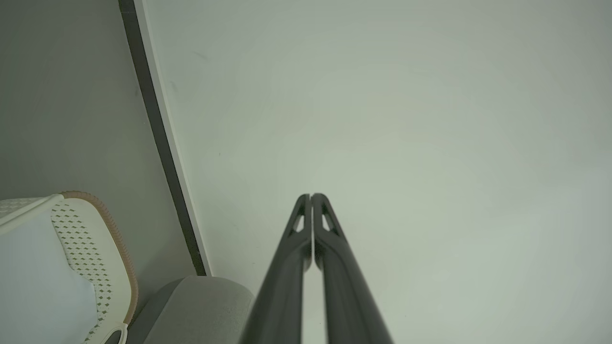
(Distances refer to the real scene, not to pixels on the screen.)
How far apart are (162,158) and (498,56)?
3.336 ft

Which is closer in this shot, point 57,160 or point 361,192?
point 57,160

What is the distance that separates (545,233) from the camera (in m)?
0.83

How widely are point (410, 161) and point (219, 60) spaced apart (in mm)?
628

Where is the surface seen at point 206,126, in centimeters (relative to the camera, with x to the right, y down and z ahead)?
(-30.2, -16.7, 70.5)

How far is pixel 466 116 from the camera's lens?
659 mm

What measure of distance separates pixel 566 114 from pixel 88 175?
1.27 meters

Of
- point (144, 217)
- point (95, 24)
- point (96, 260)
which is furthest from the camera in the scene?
point (144, 217)

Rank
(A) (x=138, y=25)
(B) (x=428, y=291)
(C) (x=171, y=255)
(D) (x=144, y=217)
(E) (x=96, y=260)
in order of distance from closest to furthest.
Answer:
(E) (x=96, y=260) < (A) (x=138, y=25) < (D) (x=144, y=217) < (C) (x=171, y=255) < (B) (x=428, y=291)

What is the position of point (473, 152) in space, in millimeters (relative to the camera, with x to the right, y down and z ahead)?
(514, -91, 706)

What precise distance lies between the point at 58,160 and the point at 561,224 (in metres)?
1.48

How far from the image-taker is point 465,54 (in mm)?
588

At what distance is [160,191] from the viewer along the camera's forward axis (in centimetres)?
75.9

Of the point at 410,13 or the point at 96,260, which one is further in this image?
the point at 410,13

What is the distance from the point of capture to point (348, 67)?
2.019ft

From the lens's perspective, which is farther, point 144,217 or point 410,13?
point 144,217

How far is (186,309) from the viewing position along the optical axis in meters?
0.62

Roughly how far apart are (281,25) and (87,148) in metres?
0.54

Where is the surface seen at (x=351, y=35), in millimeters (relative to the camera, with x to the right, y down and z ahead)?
(113, -371, 582)

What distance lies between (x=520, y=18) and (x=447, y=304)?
1082mm

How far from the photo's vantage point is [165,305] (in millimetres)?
630

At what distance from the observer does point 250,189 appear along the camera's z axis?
799 mm

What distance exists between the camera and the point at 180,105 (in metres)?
0.68
